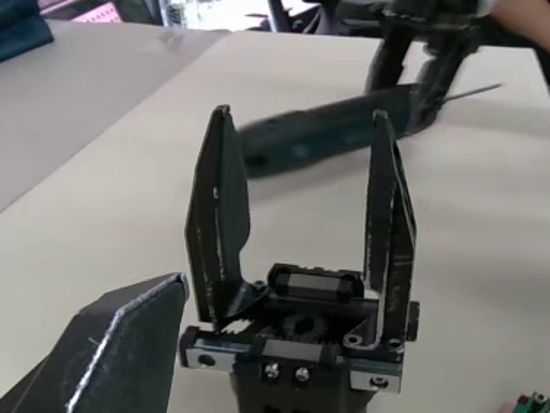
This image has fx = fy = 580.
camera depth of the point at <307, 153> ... 38.6 centimeters
